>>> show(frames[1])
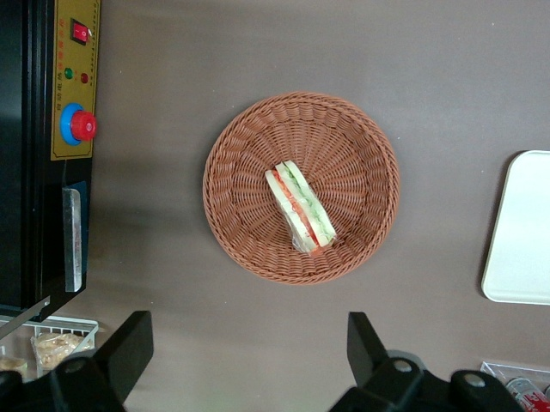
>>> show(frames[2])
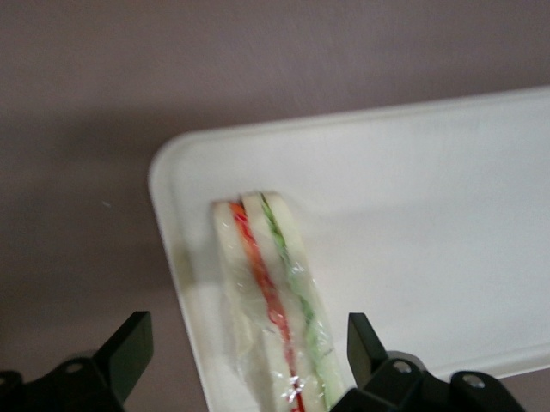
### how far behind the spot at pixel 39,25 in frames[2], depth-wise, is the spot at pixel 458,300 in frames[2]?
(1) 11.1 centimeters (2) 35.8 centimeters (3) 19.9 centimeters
1

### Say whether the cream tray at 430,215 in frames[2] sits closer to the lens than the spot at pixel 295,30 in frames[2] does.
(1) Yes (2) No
2

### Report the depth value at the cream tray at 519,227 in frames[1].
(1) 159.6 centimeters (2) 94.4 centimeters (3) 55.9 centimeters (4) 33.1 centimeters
3

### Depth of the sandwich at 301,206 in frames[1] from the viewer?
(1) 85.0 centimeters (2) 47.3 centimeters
2

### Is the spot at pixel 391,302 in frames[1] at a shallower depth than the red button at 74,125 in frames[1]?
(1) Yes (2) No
2

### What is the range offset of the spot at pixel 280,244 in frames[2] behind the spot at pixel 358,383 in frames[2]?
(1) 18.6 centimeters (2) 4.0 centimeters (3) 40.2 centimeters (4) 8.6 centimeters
4

